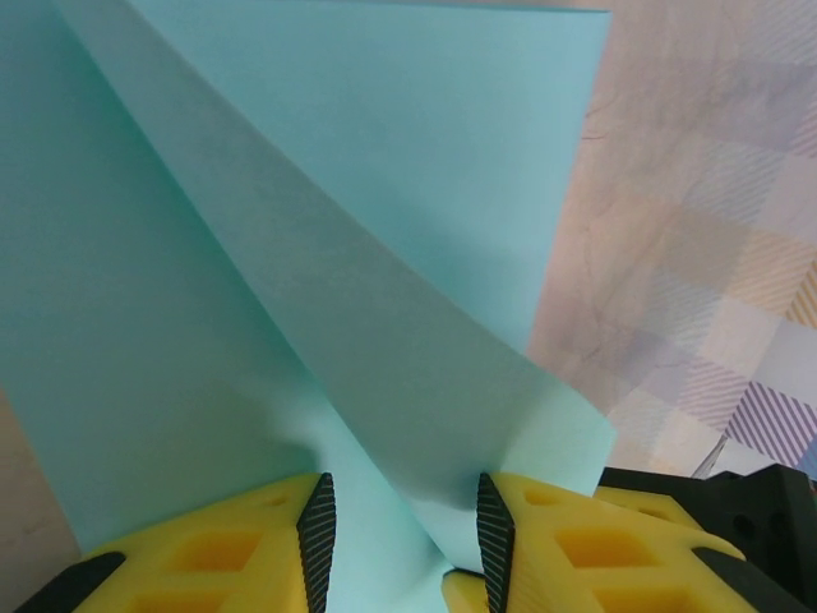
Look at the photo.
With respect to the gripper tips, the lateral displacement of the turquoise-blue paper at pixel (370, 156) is 0.5 cm left.
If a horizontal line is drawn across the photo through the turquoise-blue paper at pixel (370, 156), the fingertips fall below it.
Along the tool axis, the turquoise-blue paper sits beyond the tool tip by 0.5 cm.
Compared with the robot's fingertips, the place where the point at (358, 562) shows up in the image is lower.
